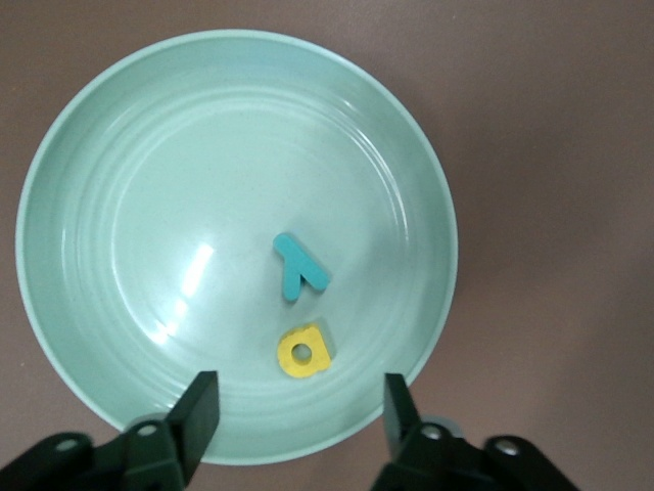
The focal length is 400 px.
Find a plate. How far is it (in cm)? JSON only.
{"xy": [102, 205], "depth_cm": 18.8}
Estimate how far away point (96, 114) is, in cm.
17.5
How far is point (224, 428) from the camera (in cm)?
19.7
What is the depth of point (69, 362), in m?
0.18
